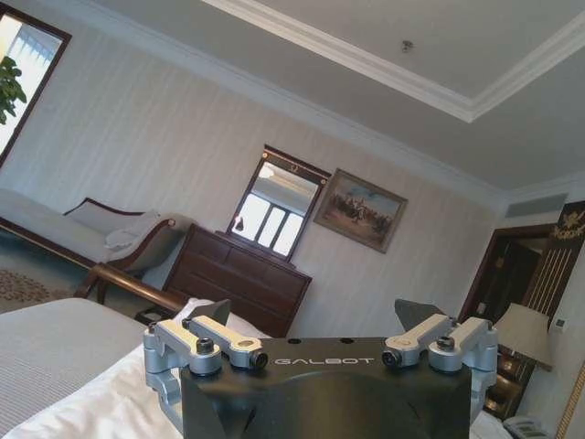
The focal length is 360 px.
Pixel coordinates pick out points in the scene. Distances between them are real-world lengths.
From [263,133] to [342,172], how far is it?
89.8 cm

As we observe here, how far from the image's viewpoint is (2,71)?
3662 mm

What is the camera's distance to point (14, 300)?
223.5 centimetres

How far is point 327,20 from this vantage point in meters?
2.53

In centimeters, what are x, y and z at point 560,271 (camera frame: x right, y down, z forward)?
(192.3, 33.3, 258.0)

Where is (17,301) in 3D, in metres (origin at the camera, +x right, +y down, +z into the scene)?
(-1.740, 0.480, 2.245)

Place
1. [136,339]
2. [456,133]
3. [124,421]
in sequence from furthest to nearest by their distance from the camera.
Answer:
[456,133]
[136,339]
[124,421]

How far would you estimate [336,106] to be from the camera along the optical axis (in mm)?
3489

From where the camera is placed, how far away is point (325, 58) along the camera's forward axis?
2762 mm

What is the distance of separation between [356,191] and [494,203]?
4.809 feet

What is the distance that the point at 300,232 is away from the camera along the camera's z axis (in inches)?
142.11

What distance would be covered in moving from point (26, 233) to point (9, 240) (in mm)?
669

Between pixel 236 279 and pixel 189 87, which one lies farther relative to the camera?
pixel 189 87

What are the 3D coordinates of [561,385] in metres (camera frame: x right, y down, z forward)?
(1.624, 0.975, 2.175)

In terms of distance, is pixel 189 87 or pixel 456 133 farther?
pixel 189 87

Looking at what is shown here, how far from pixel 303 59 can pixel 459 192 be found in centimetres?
208.3

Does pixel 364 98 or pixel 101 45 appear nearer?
pixel 364 98

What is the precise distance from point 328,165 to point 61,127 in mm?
2743

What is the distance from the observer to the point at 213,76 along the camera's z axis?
372.2 cm

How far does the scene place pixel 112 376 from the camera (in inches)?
29.24

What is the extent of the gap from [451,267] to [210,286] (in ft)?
7.85

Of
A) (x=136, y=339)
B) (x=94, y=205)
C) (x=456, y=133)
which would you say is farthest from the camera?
(x=94, y=205)

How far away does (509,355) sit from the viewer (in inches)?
92.91
